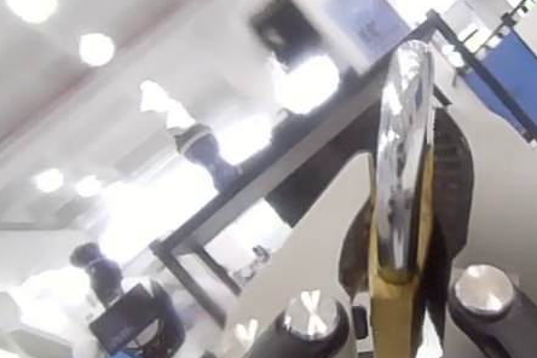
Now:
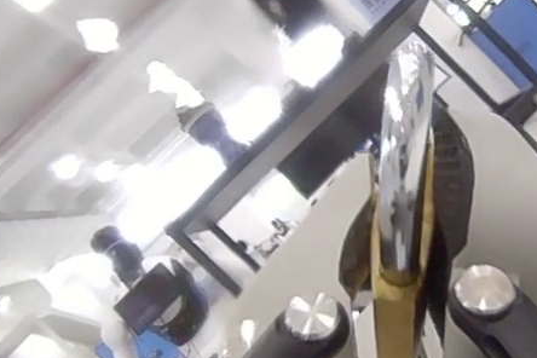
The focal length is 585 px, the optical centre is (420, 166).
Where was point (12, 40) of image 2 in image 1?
[7, 50]
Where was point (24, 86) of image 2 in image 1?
[14, 96]
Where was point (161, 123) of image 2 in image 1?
[149, 142]
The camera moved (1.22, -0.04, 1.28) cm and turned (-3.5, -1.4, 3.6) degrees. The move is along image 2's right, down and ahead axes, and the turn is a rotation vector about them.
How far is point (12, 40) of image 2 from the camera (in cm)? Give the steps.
Match in image 1: (7, 50)
Lens distortion: too large to triangulate
Depth by eye ≈ 479.8 cm
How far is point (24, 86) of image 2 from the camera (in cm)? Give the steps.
Match in image 1: (14, 96)
Lens distortion: too large to triangulate
Depth by eye ≈ 531.0 cm
